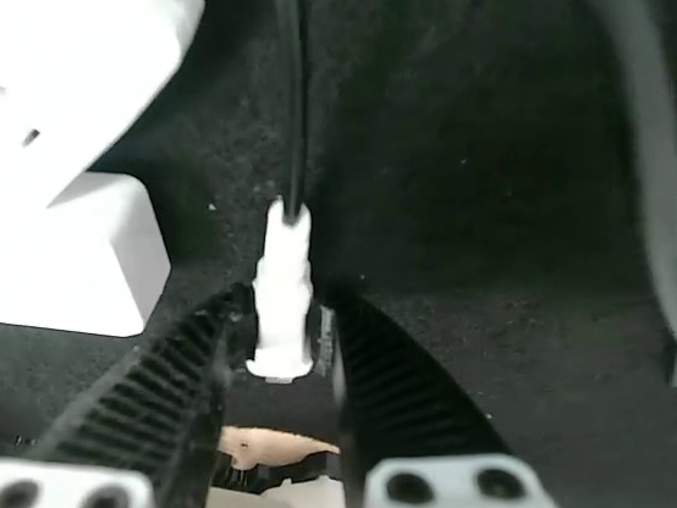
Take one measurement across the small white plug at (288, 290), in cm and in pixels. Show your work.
True size: about 1.3 cm
Edges: (253, 290), (313, 291)
Size in the image = sqrt((313 - 253)^2 + (291 - 290)^2) = 60 px
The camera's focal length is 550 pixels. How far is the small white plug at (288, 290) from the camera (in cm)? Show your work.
Depth = focal length * true size / size in the image = 550 * 1.3 / 60 = 11.9 cm
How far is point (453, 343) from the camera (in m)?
0.138
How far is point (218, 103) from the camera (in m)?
0.098
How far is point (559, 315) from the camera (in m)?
0.127
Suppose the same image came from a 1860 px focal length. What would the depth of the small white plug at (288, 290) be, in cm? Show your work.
Depth = focal length * true size / size in the image = 1860 * 1.3 / 60 = 40.3 cm
